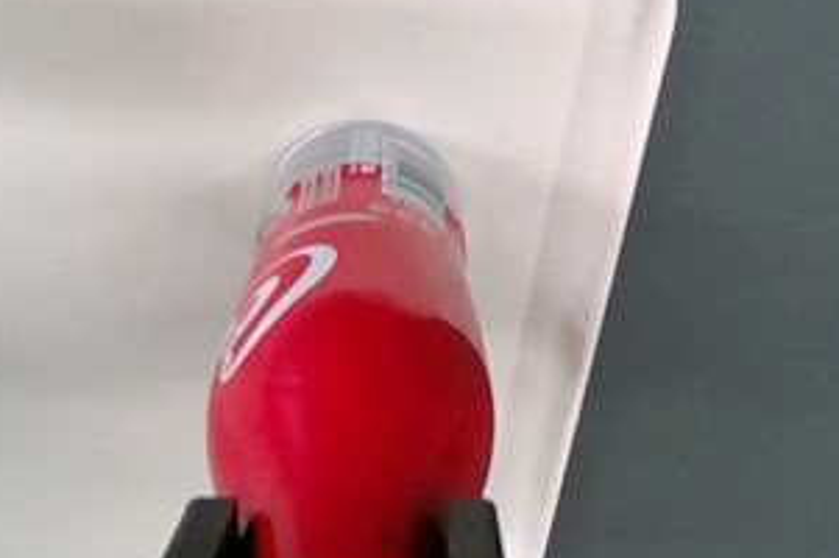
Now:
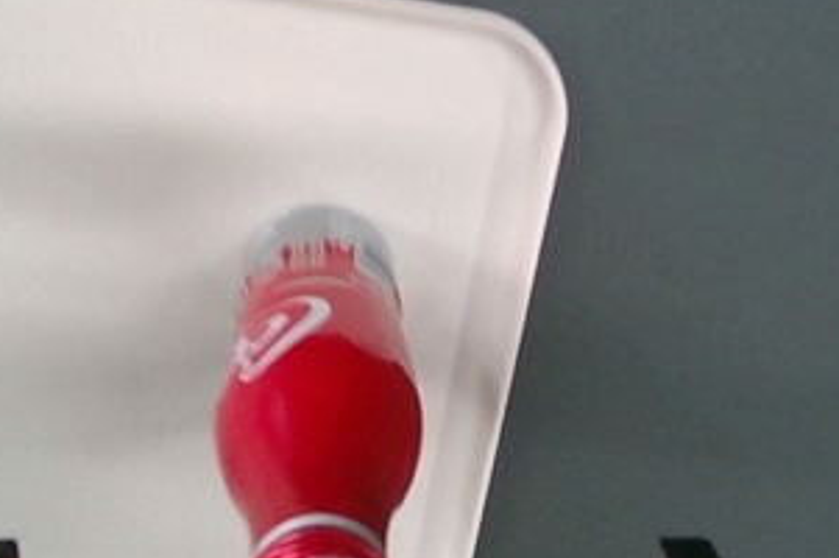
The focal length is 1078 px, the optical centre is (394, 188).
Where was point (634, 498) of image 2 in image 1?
[745, 463]
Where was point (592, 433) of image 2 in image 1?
[697, 389]
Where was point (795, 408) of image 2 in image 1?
out of view
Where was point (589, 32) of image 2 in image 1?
out of view
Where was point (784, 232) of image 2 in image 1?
out of view
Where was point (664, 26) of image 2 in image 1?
out of view
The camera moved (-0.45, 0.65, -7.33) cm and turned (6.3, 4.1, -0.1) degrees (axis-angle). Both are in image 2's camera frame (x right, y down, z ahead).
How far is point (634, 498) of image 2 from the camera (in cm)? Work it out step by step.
Same point in image 1: (745, 463)
Lens distortion: small
Without the rotation = (745, 463) rotated by (-6.3, -4.1, 0.1) degrees = (671, 587)
Shift in y = 587 - 498 = 89 px
Pixels from centre = 587 - 188 = 399 px
Depth = (focal length · move down - pixels from centre · move ahead) / shift = (1078 · 0.65 - 399 · (-7.33)) / 89 = (700.7 - (-2924.67)) / 89 = 3625.37 / 89 = 40.7 cm
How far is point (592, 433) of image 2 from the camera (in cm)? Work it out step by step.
Same point in image 1: (697, 389)
Lens distortion: small
Without the rotation = (697, 389) rotated by (-6.3, -4.1, 0.1) degrees = (622, 511)
Shift in y = 511 - 433 = 78 px
Pixels from centre = 511 - 188 = 323 px
Depth = (focal length · move down - pixels from centre · move ahead) / shift = (1078 · 0.65 - 323 · (-7.33)) / 78 = (700.7 - (-2367.59)) / 78 = 3068.29 / 78 = 39.3 cm
